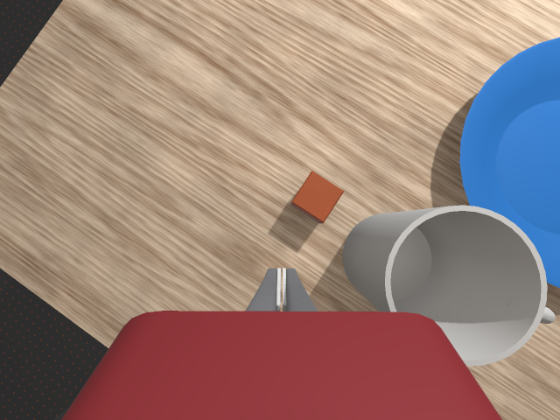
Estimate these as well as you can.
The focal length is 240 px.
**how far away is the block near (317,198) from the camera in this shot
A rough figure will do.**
20 cm

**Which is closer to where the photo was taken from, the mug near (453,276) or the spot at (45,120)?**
The mug near (453,276)

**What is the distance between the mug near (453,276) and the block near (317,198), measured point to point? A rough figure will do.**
12 cm

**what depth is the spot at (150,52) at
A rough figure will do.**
25 cm

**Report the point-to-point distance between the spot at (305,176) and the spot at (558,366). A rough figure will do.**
28 cm

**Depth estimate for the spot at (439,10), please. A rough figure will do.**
24 cm

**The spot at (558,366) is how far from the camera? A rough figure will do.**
22 cm

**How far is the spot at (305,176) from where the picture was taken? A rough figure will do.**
23 cm

